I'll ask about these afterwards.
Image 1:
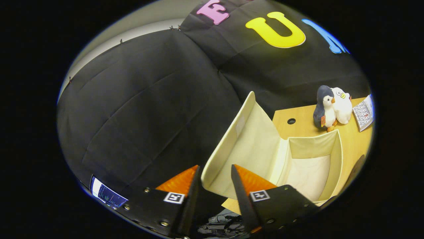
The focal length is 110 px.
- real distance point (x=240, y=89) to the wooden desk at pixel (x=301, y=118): 0.54 m
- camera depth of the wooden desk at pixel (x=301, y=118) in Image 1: 0.49 m
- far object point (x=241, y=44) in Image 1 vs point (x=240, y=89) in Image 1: Point (x=240, y=89) in Image 1
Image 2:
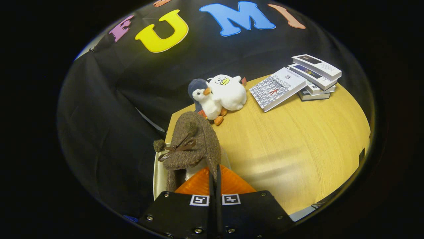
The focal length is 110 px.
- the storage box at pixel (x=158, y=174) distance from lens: 0.26 m
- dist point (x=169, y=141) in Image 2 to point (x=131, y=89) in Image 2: 0.56 m
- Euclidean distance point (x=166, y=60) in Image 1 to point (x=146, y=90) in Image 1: 0.27 m
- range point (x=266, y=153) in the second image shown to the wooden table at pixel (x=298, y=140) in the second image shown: 0.13 m
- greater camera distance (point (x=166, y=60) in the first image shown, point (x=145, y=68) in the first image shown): Point (x=166, y=60) in the first image shown
